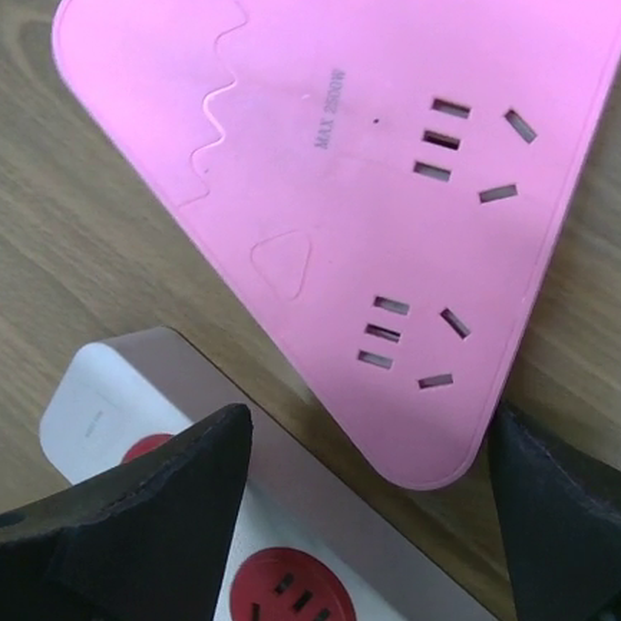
Query: If this photo were flipped vertically, would the white power strip located at (131, 387) appear on the left or right side of the gripper?
Result: Left.
Query: In a frame centered on the white power strip located at (131, 387) with image x pointing right, is the x coordinate of the pink adapter located at (366, 157) positive or negative?
Result: Positive.
